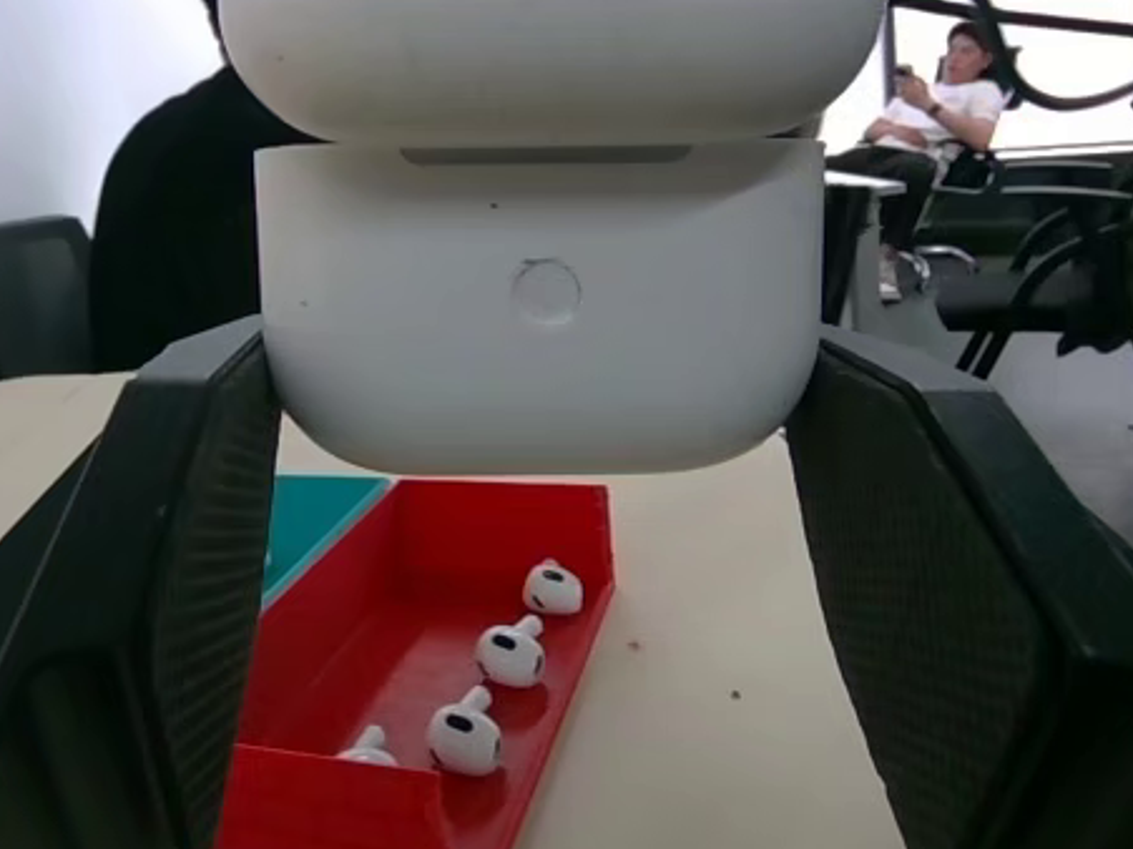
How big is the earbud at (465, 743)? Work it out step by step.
Real size ≈ 1.8 cm
Edge pixels: (455, 705), (474, 775)
Size in pixels = √((474 − 455)² + (775 − 705)²) = 73 px
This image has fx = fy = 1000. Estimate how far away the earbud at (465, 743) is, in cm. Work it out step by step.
Distance = focal length × real size ÷ size in pixels = 1000 × 1.8 ÷ 73 = 24.7 cm
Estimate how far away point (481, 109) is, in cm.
7.6
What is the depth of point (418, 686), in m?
0.296
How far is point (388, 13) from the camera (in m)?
0.072
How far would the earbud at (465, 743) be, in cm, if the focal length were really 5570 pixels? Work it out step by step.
Distance = focal length × real size ÷ size in pixels = 5570 × 1.8 ÷ 73 = 137.3 cm
